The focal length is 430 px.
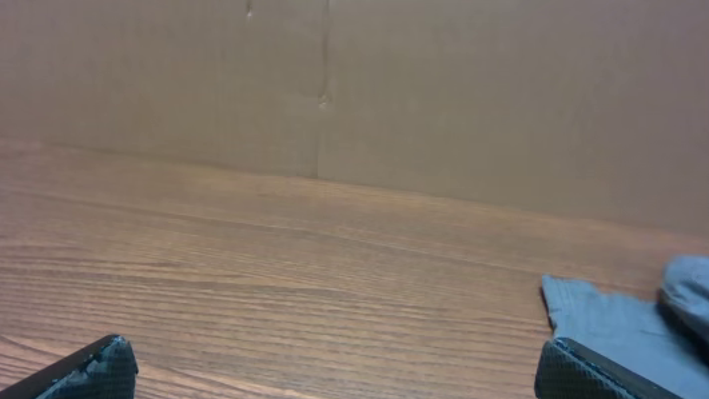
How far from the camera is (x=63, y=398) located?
0.069 m

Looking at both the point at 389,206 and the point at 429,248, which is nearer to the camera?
the point at 429,248

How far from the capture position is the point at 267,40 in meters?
0.558

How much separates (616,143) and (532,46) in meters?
0.172

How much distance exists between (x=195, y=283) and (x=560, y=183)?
0.487m

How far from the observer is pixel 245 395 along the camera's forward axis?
0.963 feet

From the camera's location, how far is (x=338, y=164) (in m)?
0.626

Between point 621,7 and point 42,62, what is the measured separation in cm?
76.3

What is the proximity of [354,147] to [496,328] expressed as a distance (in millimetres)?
318

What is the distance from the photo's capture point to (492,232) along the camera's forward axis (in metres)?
0.550

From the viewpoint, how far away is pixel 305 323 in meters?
0.365

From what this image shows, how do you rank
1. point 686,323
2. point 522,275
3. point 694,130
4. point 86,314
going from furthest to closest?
point 694,130, point 522,275, point 686,323, point 86,314

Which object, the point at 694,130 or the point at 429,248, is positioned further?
the point at 694,130

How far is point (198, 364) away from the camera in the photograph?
1.024ft

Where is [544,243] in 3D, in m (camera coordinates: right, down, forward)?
(0.231, 0.054, 0.539)

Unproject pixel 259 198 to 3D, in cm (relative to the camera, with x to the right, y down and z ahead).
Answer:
(-12.5, -0.2, 56.7)

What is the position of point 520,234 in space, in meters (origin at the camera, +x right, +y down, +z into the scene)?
(0.208, 0.044, 0.555)

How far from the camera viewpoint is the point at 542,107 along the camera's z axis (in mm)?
562

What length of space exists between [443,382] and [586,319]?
0.163m

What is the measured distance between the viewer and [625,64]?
1.743ft

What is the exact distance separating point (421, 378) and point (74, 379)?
0.293 metres

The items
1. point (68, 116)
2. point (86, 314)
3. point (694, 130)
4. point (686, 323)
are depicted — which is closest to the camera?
point (86, 314)
